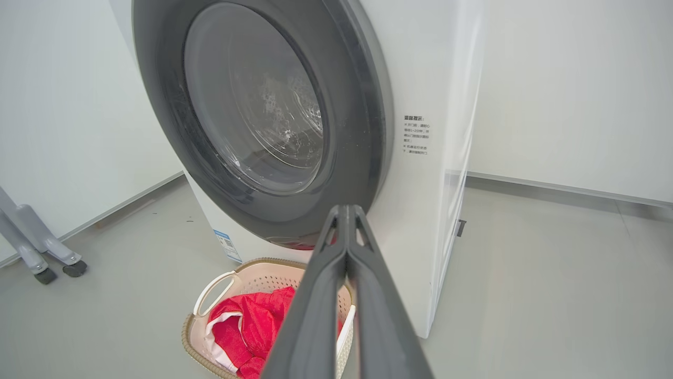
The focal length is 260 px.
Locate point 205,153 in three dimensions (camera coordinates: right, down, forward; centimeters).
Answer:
(-27.2, -11.9, 53.6)

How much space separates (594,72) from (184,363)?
1.324m

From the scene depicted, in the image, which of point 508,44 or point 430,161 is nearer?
point 430,161

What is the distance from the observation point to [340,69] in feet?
0.969

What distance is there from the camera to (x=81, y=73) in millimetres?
1028

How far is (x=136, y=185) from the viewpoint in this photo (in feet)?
4.294

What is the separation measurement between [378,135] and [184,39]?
35.2 centimetres

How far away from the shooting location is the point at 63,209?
3.570ft

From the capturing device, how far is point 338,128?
1.124 feet

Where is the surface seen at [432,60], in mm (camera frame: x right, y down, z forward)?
(108, -168, 284)

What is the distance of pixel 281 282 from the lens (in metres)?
0.651

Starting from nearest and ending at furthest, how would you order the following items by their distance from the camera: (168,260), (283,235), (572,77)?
(283,235)
(572,77)
(168,260)

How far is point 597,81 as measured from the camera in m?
0.678

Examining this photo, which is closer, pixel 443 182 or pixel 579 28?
pixel 443 182

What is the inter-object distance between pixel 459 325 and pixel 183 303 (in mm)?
776

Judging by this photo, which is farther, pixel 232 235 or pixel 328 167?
pixel 232 235

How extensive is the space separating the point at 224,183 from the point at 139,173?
1090 mm

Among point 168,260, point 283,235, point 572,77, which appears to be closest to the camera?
point 283,235

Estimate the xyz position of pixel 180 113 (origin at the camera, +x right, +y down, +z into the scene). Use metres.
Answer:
(-0.302, -0.188, 0.495)

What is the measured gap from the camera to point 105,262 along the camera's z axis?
1.017 m

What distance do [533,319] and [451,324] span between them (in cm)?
19.6

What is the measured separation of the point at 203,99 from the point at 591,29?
970mm

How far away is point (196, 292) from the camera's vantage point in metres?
0.802
